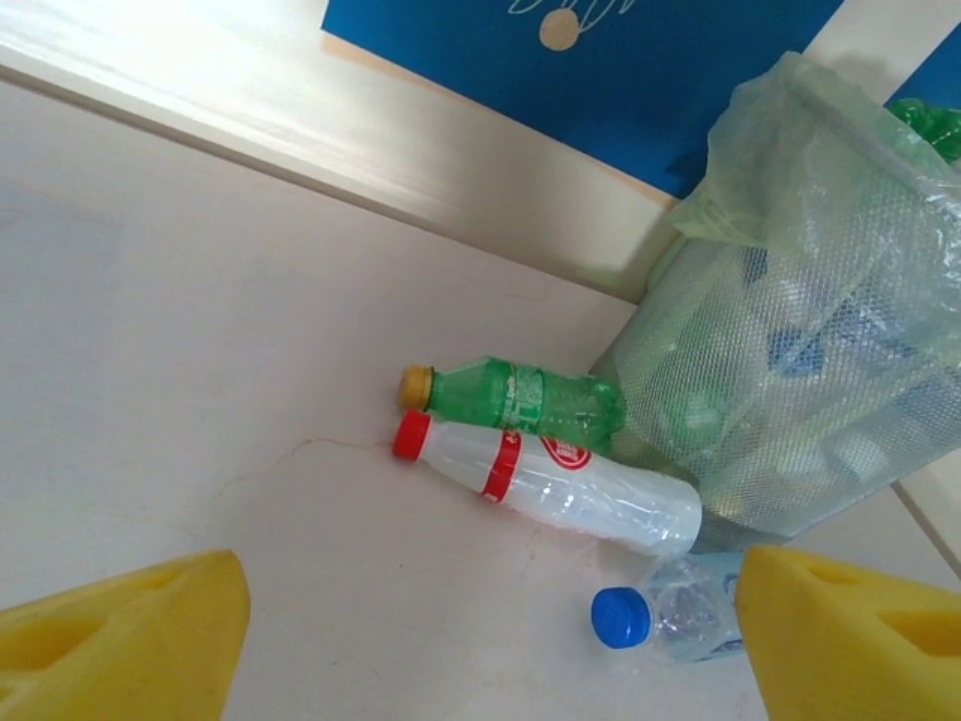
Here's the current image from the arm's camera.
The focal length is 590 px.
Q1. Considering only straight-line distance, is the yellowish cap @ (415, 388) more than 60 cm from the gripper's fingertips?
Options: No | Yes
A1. No

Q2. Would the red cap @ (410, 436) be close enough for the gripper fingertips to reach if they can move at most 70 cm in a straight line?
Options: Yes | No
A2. Yes

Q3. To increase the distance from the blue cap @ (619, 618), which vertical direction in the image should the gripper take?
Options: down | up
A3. up

